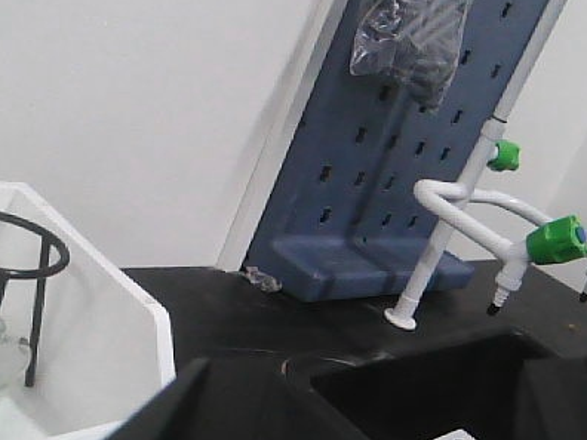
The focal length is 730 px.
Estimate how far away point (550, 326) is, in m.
1.187
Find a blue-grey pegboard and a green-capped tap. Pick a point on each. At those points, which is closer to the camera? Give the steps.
Blue-grey pegboard: at (344, 230), depth ≈ 95.3 cm
Green-capped tap: at (558, 242), depth ≈ 67.0 cm
Comparison: 67.0 < 95.3
Closer: green-capped tap
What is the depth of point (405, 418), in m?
0.801
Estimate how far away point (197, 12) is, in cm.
66.5
